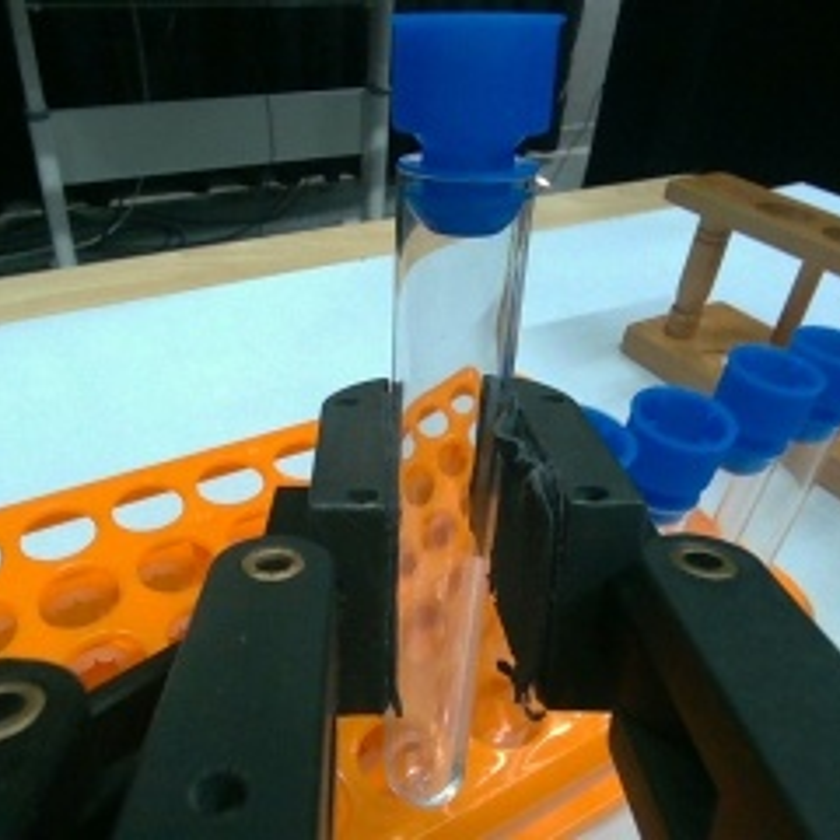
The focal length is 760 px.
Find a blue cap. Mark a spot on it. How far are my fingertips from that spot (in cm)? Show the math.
Where the fingertips would meet: pixel (435, 471), depth ≈ 11.4 cm
Blue cap: pixel (771, 386), depth ≈ 12.5 cm
Forward = object depth - fingertip depth = 12.5 - 11.4 = 1.1 cm
Right of the fingertips ≈ 5.7 cm
Down from the fingertips ≈ -1.3 cm
Distance = √(forward² + right² + down²) = √(1.1² + 5.7² + (-1.3)²) = 5.9 cm
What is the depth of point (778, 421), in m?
0.128
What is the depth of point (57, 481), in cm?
27.5
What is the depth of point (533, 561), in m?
0.080
